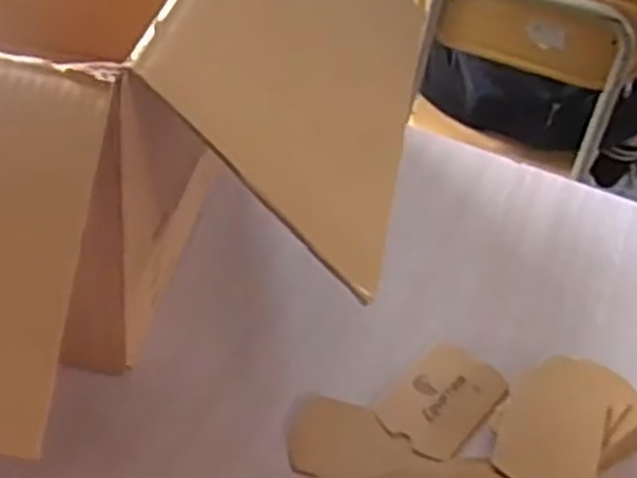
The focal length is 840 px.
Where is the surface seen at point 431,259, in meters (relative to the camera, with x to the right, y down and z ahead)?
(0.088, 0.016, 0.662)

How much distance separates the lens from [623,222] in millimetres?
721

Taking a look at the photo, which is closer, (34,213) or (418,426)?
(34,213)

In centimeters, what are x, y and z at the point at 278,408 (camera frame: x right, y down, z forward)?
(-2.5, 10.8, 53.2)

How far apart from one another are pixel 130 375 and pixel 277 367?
97 mm

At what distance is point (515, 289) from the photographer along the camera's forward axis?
64.2 centimetres

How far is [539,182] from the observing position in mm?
753

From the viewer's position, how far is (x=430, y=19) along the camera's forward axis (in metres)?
1.230

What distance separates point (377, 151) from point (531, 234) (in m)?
0.209

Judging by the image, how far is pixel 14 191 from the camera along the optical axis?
0.385 meters

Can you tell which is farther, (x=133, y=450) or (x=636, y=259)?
(x=636, y=259)

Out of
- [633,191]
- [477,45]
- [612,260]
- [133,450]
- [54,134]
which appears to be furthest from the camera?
[633,191]

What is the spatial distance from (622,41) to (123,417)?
2.926ft

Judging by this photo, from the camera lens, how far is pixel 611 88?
1.198 m

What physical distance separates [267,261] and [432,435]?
18.8 cm

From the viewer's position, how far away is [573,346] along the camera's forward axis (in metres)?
0.604

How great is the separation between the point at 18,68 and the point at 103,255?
4.92 inches

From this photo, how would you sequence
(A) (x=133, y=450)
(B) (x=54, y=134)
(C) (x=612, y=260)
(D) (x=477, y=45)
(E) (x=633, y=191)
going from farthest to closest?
(E) (x=633, y=191), (D) (x=477, y=45), (C) (x=612, y=260), (A) (x=133, y=450), (B) (x=54, y=134)

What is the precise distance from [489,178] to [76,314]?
0.403 meters

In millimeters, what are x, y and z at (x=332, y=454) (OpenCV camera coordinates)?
(8, 129, 504)

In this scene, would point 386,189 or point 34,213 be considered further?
point 386,189

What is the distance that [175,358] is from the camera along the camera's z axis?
1.831ft

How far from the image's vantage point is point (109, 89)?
384mm
